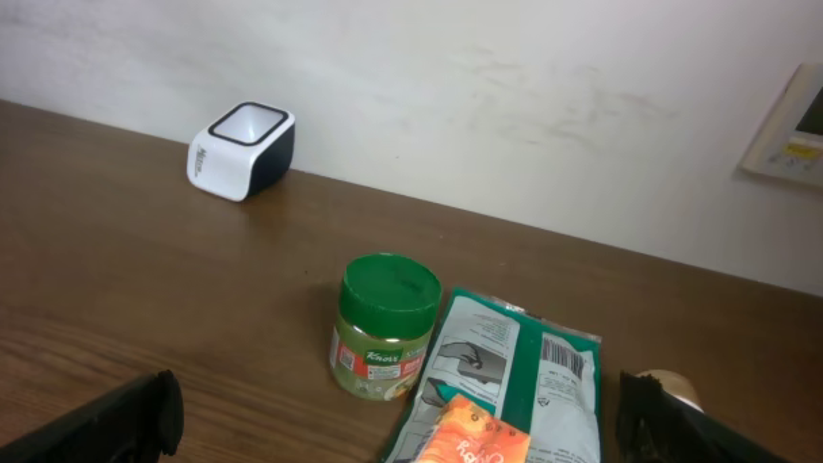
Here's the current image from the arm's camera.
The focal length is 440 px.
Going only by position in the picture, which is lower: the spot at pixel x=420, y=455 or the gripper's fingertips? The spot at pixel x=420, y=455 is lower in the picture.
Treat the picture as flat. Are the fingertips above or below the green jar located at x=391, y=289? The fingertips appear below the green jar located at x=391, y=289 in the picture.
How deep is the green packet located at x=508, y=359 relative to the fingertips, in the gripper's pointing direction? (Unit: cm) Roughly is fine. 20 cm from the fingertips.
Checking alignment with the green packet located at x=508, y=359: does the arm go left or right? The green packet located at x=508, y=359? right.
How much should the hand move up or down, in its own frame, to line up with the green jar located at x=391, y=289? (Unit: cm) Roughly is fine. The gripper's vertical error to the green jar located at x=391, y=289, expressed in its own frame, is 7 cm down.
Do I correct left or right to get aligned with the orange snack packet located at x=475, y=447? Hmm, right.
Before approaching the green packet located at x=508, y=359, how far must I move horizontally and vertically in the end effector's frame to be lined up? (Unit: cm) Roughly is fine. The gripper should go 9 cm right and 15 cm down.
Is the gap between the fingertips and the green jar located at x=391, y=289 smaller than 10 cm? No.
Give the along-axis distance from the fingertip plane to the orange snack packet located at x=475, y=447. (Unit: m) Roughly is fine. Close to 0.10 m.
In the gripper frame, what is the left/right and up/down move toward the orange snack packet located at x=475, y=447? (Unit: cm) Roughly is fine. Go 5 cm right and 13 cm down.
